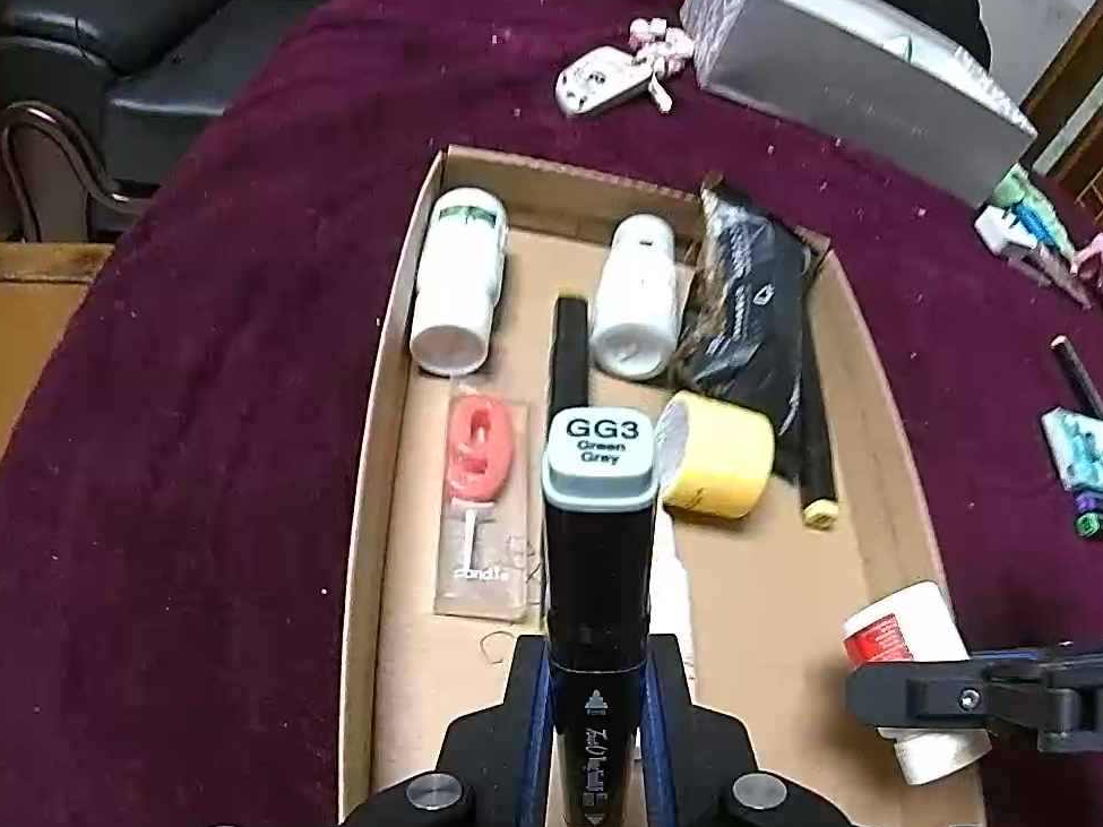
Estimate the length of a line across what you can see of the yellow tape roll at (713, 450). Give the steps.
Real size ≈ 3.9 cm
Edges: (703, 514), (720, 402)
Size in pixels = sqrt((720 - 703)^2 + (514 - 402)^2) = 113 px
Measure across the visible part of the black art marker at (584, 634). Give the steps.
Real size ≈ 1.4 cm
Edges: (548, 634), (647, 634)
Size in pixels = 647 - 548 = 99 px
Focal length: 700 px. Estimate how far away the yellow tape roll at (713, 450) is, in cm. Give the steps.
Depth = focal length * real size / size in pixels = 700 * 3.9 / 113 = 24.2 cm
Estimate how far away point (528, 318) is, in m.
0.28
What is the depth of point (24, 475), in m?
0.18
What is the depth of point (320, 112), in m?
0.31
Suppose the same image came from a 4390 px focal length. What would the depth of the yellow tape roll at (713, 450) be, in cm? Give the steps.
Depth = focal length * real size / size in pixels = 4390 * 3.9 / 113 = 151.5 cm
